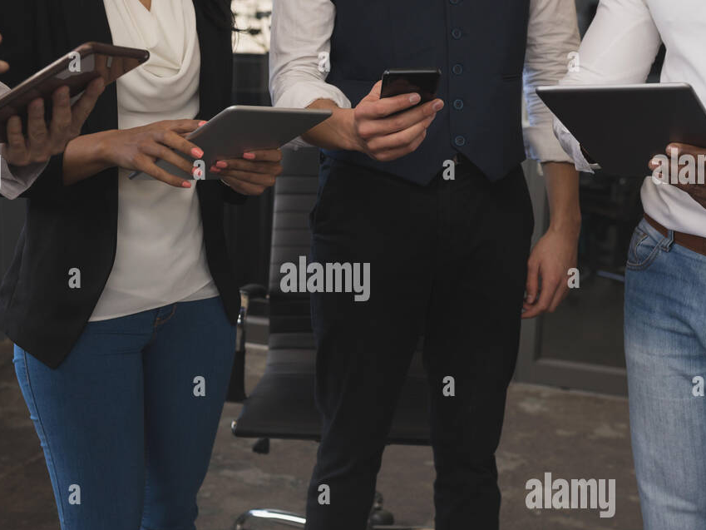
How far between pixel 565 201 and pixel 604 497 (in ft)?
5.15

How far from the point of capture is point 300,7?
1.56 meters

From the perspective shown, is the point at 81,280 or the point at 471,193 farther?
the point at 471,193

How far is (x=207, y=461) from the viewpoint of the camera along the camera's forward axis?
1.52 m

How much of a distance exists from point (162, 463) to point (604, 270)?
2969 mm

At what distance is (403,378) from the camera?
1.63 m

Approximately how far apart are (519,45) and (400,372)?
0.57 m

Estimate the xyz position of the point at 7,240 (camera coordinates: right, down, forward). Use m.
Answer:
(-1.56, -0.11, 4.34)

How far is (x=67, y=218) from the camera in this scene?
52.3 inches

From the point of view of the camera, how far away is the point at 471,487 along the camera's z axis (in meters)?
1.65

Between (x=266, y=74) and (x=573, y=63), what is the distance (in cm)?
317

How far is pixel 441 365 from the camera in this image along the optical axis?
163 cm

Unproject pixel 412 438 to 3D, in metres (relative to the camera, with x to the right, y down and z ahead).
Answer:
(0.12, 0.36, 2.00)

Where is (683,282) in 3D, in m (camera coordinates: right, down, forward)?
(0.44, 0.02, 1.30)

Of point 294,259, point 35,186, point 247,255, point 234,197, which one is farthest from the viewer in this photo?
point 247,255

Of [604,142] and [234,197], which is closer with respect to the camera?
[604,142]

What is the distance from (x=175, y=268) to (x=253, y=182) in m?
0.17

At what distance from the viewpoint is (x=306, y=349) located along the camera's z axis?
2427mm

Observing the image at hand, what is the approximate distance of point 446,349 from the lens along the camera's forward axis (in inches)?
64.0

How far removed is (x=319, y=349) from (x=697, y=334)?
0.61m

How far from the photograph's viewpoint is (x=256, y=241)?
4545 millimetres

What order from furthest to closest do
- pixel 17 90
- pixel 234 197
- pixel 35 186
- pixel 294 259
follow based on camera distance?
pixel 294 259 > pixel 234 197 > pixel 35 186 > pixel 17 90
